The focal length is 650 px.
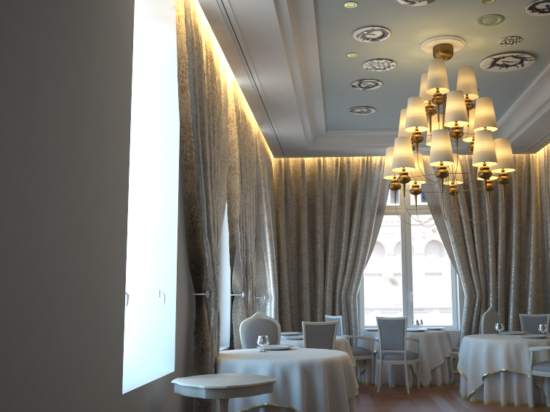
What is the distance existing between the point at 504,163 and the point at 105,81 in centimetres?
451

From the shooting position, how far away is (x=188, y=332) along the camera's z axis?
6227mm

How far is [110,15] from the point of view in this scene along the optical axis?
4.25 meters

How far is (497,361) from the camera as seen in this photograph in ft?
27.4

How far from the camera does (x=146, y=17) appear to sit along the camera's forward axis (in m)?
6.20

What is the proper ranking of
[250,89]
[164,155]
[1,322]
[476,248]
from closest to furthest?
[1,322]
[164,155]
[250,89]
[476,248]

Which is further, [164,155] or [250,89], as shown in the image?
[250,89]

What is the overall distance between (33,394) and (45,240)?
743mm

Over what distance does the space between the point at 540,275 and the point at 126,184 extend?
9539 millimetres

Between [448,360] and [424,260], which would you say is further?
[424,260]

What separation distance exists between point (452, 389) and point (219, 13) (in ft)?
21.6

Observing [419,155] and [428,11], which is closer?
[428,11]

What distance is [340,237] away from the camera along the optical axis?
1219 cm

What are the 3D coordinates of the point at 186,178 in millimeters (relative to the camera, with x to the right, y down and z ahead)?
(-818, -256, 6045)

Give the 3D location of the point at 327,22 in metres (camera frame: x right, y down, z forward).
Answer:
(0.56, -1.96, 6.91)

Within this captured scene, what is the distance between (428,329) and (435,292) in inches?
315

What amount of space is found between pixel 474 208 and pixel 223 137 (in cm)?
612

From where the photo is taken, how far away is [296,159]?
41.1 feet

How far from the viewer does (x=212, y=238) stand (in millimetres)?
6295

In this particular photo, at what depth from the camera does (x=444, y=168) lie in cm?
661

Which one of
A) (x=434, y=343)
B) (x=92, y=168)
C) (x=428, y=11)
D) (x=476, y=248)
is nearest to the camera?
(x=92, y=168)

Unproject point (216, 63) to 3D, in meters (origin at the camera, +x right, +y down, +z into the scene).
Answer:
(-0.66, -1.62, 7.39)

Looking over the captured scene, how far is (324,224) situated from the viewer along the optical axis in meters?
12.4
